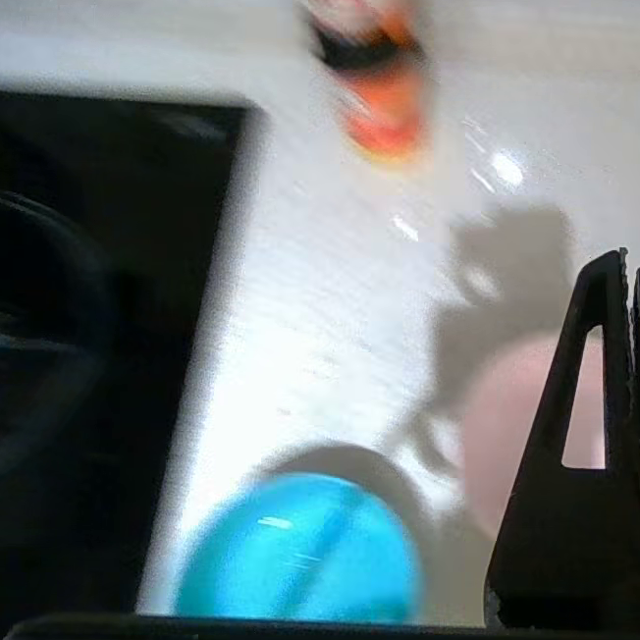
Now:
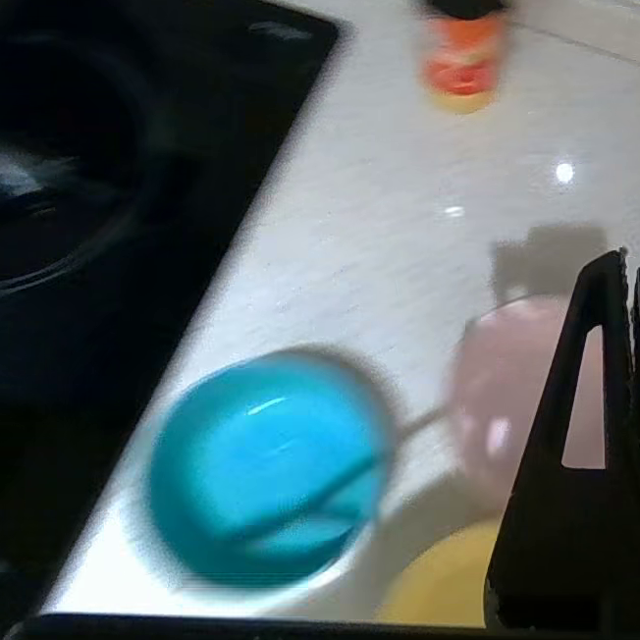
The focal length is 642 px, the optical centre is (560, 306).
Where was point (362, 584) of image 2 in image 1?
out of view
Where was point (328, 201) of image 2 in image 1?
[286, 291]
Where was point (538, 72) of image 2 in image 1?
[466, 103]
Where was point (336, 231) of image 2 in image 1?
[302, 320]
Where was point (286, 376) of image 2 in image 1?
[288, 486]
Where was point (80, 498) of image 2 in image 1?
out of view
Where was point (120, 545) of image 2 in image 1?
out of view
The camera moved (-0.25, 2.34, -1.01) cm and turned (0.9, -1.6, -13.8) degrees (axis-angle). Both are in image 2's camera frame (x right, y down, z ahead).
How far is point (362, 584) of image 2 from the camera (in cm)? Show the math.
Match in image 1: out of view, so can't triangulate
Estimated depth ≈ 30.6 cm
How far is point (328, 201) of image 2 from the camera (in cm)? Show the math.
Match in image 1: (286, 291)
Lens distortion: small
Corrected for the turn = (286, 291) rotated by (-0.9, 1.6, 13.8) degrees = (317, 239)
Shift in y = 239 − 201 = 38 px
Pixels from centre = 239 − 306 = -67 px
Depth = (focal length × move down − pixels from centre × move ahead) / shift = (642 × 2.34 − (-67) × (-1.01)) / 38 = (1502.28 − 67.67) / 38 = 1434.61 / 38 = 37.8 cm
